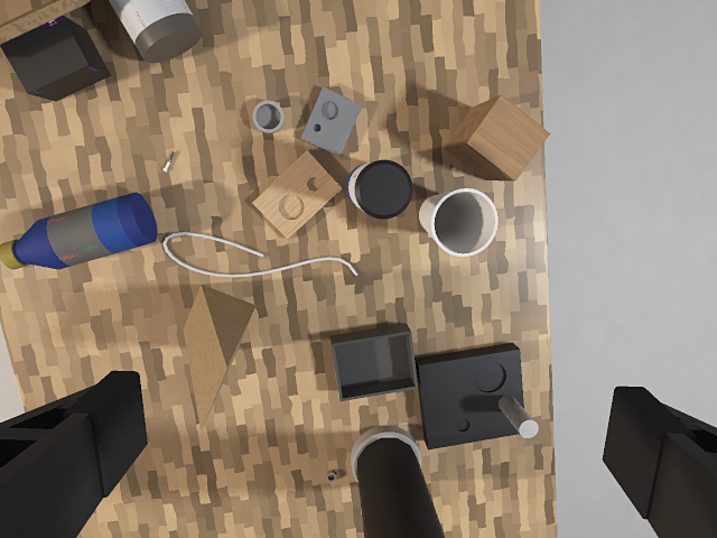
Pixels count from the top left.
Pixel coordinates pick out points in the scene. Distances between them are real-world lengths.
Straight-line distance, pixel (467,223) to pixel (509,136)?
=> About 0.105 metres
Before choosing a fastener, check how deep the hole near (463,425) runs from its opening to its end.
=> About 0.003 metres
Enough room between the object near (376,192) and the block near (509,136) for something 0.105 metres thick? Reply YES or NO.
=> NO
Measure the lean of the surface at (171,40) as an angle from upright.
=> About 0 degrees
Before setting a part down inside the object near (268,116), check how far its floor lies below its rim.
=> About 0.012 metres
